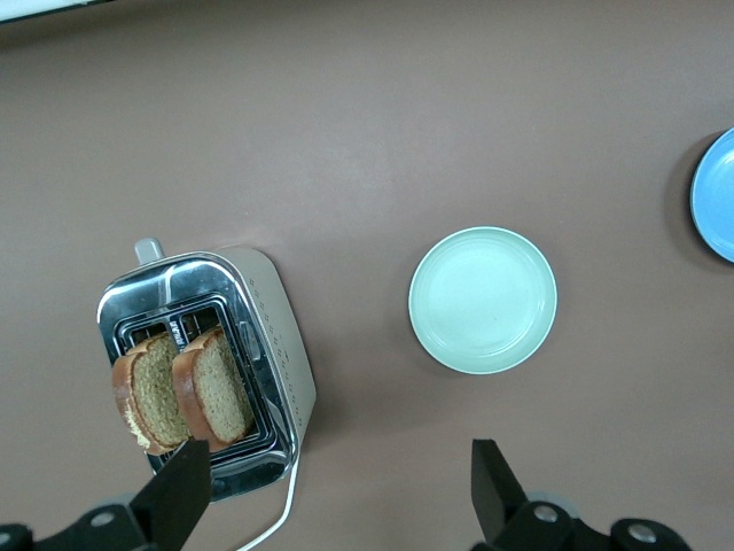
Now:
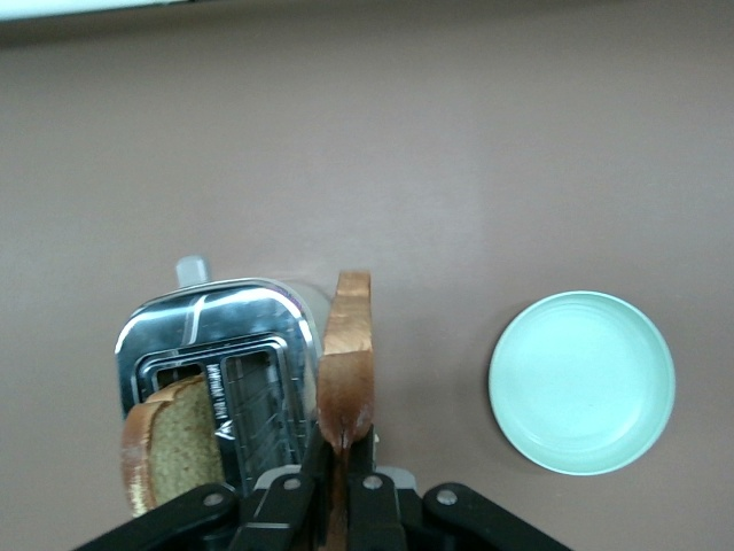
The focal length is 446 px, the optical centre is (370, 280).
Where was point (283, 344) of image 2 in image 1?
[224, 300]
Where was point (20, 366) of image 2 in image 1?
[21, 343]
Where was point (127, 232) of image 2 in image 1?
[91, 220]
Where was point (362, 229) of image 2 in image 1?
[292, 194]
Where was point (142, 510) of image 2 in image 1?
[136, 427]
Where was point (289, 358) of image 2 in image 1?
[230, 310]
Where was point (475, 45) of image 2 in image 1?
[370, 18]
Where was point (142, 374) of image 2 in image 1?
[121, 335]
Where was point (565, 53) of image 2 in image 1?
[450, 17]
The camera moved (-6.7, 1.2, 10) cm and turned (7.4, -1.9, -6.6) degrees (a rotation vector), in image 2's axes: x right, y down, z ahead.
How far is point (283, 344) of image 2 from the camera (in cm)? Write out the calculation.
Match in image 1: (224, 300)
Lens distortion: small
Corrected for the turn = (224, 300) rotated by (-7.4, 1.9, 6.6) degrees = (234, 342)
Parallax in x = 234 − 283 = -49 px
Pixels from centre = 234 − 370 = -136 px
Depth = (focal length × move right − pixels from centre × move ahead) / parallax = (446 × (-6.7) − (-136) × 10) / (-49) = (-2988.2 − (-1360)) / (-49) = -1628.2 / (-49) = 33.2 cm
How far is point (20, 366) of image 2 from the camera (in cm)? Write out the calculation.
Match in image 1: (21, 343)
Lens distortion: small
Corrected for the turn = (21, 343) rotated by (-7.4, 1.9, 6.6) degrees = (29, 361)
Parallax in x = 29 − 20 = 9 px, too small to triangulate
Estimated depth ≈ 51.1 cm
